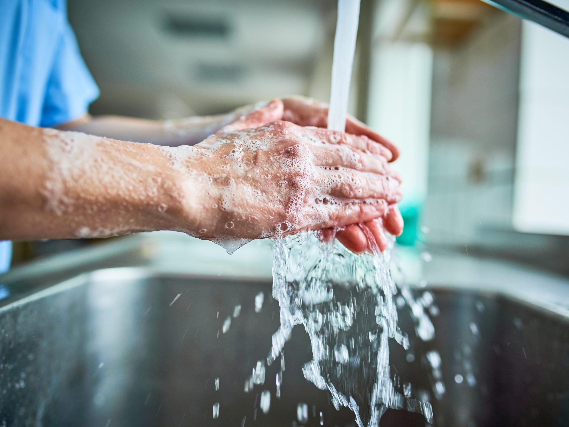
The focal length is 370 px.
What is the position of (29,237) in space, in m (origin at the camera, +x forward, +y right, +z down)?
(0.27, -0.18, 0.02)

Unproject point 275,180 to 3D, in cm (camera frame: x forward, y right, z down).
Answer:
(31, -1, -3)

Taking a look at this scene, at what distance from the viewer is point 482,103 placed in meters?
0.98

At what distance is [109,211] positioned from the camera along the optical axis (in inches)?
10.3

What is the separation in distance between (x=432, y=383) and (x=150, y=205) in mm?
447

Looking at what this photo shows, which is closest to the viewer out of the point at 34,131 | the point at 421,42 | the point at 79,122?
the point at 34,131

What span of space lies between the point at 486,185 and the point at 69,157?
97 centimetres

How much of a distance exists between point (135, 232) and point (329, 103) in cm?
28

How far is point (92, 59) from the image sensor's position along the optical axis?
3524mm

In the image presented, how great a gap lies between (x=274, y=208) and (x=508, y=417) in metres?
0.40

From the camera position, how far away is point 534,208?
82 cm

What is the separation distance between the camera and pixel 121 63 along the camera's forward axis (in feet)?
11.9

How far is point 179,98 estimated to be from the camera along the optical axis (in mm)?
4886

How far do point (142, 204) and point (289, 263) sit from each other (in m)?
0.20

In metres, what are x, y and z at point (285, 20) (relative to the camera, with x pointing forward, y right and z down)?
(2.53, 0.01, -1.32)

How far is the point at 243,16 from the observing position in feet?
8.07

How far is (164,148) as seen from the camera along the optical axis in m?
0.29

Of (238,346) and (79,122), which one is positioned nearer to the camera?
(238,346)

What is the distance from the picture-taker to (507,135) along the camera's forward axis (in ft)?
2.84

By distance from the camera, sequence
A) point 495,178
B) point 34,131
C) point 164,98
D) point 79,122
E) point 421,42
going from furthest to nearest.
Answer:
point 164,98 → point 421,42 → point 495,178 → point 79,122 → point 34,131

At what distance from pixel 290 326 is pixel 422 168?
130 cm

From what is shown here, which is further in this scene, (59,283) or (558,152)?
(558,152)

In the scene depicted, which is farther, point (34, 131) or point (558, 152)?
point (558, 152)
